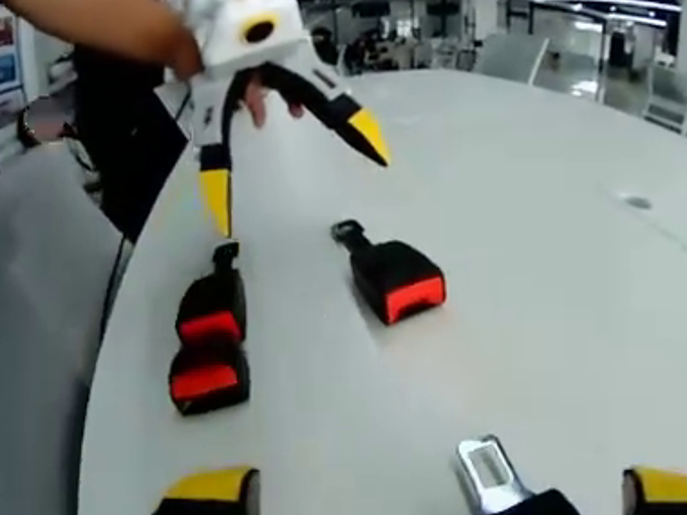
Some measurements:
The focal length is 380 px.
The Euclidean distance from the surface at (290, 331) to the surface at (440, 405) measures 12.1 centimetres.
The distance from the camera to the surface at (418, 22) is 550.9 centimetres.
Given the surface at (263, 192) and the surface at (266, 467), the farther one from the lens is the surface at (263, 192).
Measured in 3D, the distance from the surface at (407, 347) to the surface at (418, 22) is 673.3 centimetres.
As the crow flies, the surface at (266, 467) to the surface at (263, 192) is 38.6 centimetres.
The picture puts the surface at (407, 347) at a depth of 23.9 centimetres.
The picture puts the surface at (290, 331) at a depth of 26.9 centimetres.
